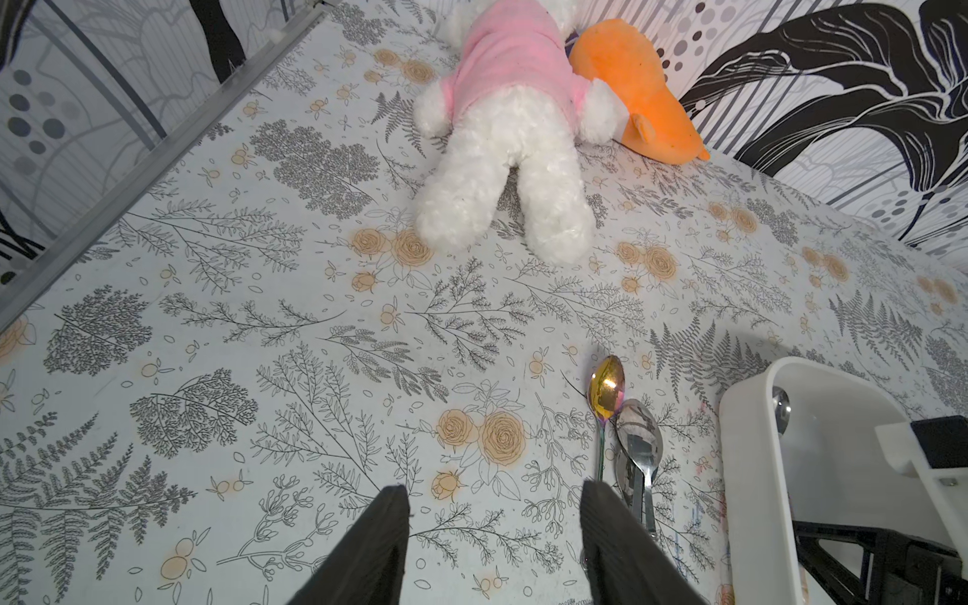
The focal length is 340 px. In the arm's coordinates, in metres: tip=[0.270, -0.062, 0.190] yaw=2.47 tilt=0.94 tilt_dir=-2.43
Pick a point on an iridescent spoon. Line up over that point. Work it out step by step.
Iridescent spoon: at (606, 385)
Going straight down, the gripper lands at: (431, 487)
Error right in the image: about 0.143 m
Error up in the image: about 0.074 m
Image right, in the arm's axes = (cos(yaw), sin(yaw)) = (cos(2.47), sin(2.47)) = (-0.783, 0.622)
Image up, in the arm's axes = (-sin(yaw), cos(yaw)) = (-0.622, -0.783)
Move = error right * image right + error up * image up = 0.143 * (-0.783, 0.622) + 0.074 * (-0.622, -0.783) = (-0.158, 0.031) m
Goal = tip + move = (0.270, -0.062) + (-0.158, 0.031) = (0.112, -0.031) m
Distance to move = sqrt((-0.158)^2 + 0.031^2) = 0.161 m
Lined up already (within 0.02 m)? 0.161 >= 0.02, so no
